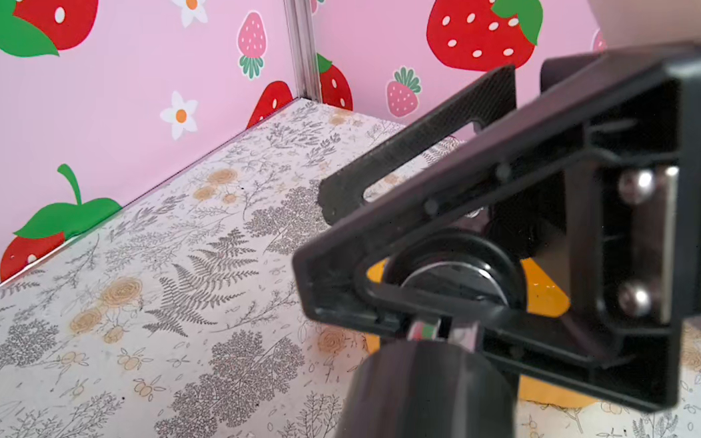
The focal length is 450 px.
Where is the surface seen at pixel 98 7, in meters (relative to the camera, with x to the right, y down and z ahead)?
(-0.288, -0.231, 0.591)

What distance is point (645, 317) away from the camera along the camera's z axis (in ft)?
0.274

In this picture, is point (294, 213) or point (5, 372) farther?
point (294, 213)

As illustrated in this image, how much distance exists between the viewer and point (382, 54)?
2.649ft

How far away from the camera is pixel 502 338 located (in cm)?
9.6

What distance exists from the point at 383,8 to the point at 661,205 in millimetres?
756

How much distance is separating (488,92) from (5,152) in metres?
0.574

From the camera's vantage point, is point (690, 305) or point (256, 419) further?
point (256, 419)

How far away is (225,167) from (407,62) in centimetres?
34.5

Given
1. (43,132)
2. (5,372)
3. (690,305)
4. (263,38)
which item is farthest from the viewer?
(263,38)

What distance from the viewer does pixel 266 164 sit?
0.700m

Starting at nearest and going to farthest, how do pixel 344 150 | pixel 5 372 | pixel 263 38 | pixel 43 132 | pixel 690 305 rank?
pixel 690 305
pixel 5 372
pixel 43 132
pixel 344 150
pixel 263 38

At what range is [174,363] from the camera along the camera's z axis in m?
0.444

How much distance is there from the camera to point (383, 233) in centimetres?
9.7

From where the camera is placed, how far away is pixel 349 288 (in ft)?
0.338

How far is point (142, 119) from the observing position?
67.0 centimetres

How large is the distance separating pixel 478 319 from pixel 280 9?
82.7 cm

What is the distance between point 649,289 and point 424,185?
5.0cm

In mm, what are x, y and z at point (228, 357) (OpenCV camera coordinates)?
(-112, 123, 442)

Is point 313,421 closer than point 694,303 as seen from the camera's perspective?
No

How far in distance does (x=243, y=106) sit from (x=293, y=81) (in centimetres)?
13.3

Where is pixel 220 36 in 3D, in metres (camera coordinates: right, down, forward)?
(-0.191, -0.259, 0.741)

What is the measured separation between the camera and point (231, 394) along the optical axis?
1.352 ft
